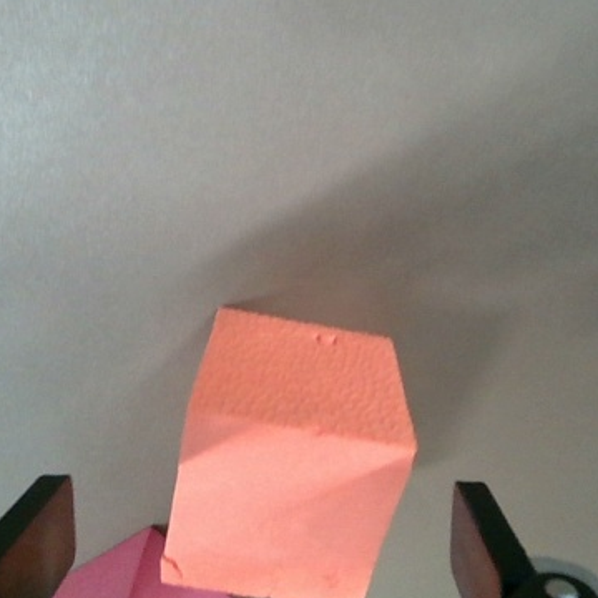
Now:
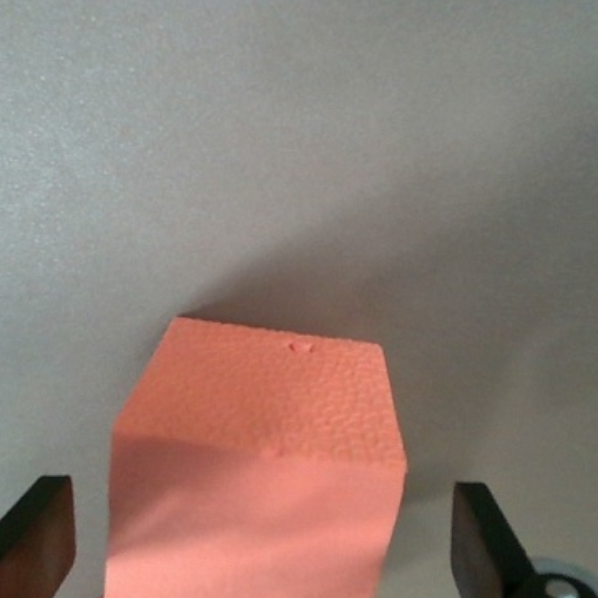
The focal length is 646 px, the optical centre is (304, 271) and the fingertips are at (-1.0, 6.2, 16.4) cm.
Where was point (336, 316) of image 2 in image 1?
[354, 308]
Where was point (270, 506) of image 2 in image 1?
[306, 472]
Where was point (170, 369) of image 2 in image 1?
[224, 357]
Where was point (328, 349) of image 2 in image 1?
[348, 342]
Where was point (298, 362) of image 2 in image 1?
[325, 354]
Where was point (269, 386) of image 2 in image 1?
[305, 374]
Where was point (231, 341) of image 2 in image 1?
[269, 332]
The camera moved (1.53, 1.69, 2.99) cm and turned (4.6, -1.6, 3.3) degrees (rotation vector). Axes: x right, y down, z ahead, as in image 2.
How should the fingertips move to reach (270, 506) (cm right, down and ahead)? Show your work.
Match in image 1: (306, 472)
Lens distortion: small
Corrected for the turn = (306, 472) rotated by (-4.6, 1.6, -3.3) degrees = (338, 530)
Shift in x = 338 - 270 = 68 px
Pixels from centre = 338 - 304 = 34 px
Depth = (focal length * move right - pixels from centre * move ahead) / shift = (646 * 1.53 - 34 * 2.99) / 68 = (988.38 - 101.66) / 68 = 886.72 / 68 = 13.0 cm
Right of the camera = (x - centre x) * depth / focal length = (270 - 304) * 13.0 / 646 = -0.7 cm
Down from the camera = (y - centre y) * depth / focal length = (506 - 271) * 13.0 / 646 = 4.7 cm
From the fingertips = (right, down, depth) - fingertips = (-0.7, 4.7, 13.0) - (-1.0, 6.2, 16.4) = (0.3, -1.5, -3.4) cm
Is that point where the fingertips would close? maybe
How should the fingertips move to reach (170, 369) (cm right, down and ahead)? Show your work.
Match in image 1: (224, 357)
Lens distortion: small
Corrected for the turn = (224, 357) rotated by (-4.6, 1.6, -3.3) degrees = (248, 414)
Shift in x = 248 - 170 = 78 px
Pixels from centre = 248 - 304 = -56 px
Depth = (focal length * move right - pixels from centre * move ahead) / shift = (646 * 1.53 - (-56) * 2.99) / 78 = (988.38 - (-167.44)) / 78 = 1155.82 / 78 = 14.8 cm
Right of the camera = (x - centre x) * depth / focal length = (170 - 304) * 14.8 / 646 = -3.1 cm
Down from the camera = (y - centre y) * depth / focal length = (369 - 271) * 14.8 / 646 = 2.2 cm
From the fingertips = (right, down, depth) - fingertips = (-3.1, 2.2, 14.8) - (-1.0, 6.2, 16.4) = (-2.1, -4.0, -1.6) cm
Is that point where the fingertips would close? no
